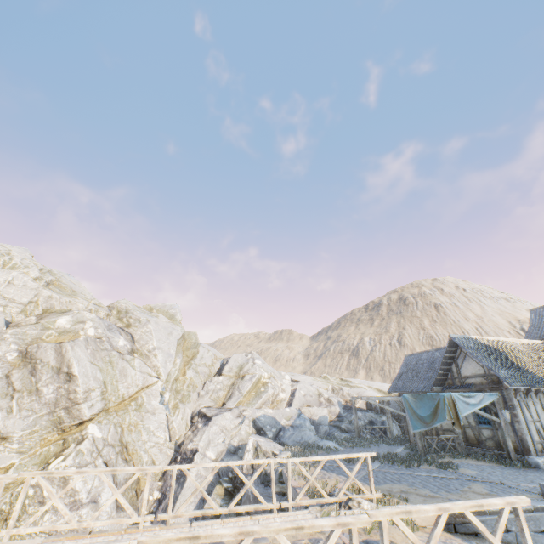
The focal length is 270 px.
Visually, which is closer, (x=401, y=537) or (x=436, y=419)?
(x=401, y=537)

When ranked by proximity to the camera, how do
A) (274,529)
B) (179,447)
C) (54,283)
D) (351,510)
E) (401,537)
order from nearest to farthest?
(274,529) → (401,537) → (351,510) → (179,447) → (54,283)

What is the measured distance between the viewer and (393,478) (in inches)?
423

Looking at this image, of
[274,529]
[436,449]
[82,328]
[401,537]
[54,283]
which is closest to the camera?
[274,529]

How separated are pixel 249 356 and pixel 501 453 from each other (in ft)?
66.7

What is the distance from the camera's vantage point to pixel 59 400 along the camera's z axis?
16.2 meters

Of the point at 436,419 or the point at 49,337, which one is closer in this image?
the point at 436,419

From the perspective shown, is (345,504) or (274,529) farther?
(345,504)

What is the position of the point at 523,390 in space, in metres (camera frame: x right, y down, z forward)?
(12.53, 5.92, 13.57)

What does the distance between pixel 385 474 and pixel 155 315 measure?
73.7ft

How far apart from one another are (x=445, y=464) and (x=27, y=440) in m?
21.0

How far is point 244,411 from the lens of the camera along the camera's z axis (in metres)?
21.0

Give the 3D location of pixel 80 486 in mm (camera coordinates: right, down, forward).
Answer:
(-9981, 11176, 14164)

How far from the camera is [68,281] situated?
82.9 ft

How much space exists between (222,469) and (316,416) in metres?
9.77

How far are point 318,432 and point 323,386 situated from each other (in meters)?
14.3

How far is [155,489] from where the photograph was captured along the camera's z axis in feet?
53.6

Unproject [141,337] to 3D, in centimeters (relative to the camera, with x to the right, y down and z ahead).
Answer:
(-1127, 562, 2350)

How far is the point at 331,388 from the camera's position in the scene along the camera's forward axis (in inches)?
1187

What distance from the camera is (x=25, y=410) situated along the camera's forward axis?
15.3 m

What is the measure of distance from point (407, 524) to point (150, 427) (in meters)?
17.1

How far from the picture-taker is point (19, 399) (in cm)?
1543

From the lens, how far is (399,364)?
238 feet
